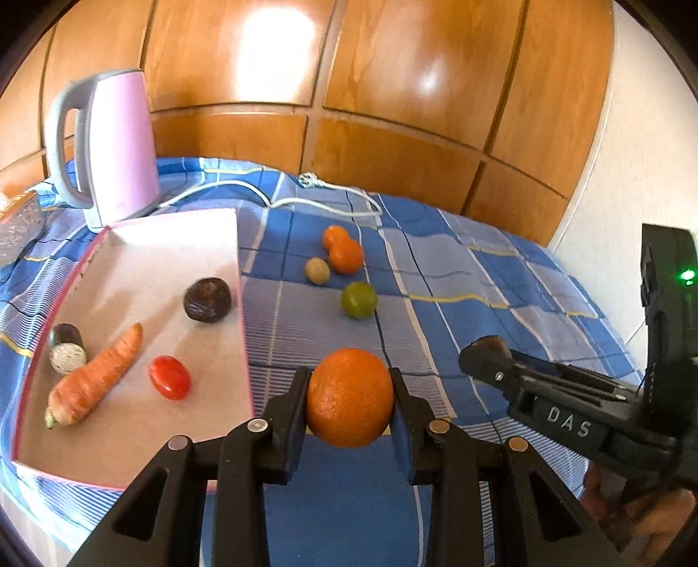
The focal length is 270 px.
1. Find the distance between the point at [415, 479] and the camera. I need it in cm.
6.5
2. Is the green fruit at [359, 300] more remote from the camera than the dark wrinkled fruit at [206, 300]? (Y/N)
Y
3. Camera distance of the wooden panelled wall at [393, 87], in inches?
15.2
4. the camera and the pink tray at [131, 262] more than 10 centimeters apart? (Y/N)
Y
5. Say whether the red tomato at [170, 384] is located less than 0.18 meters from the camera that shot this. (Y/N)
Y
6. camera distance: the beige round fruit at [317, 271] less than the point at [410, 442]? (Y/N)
N
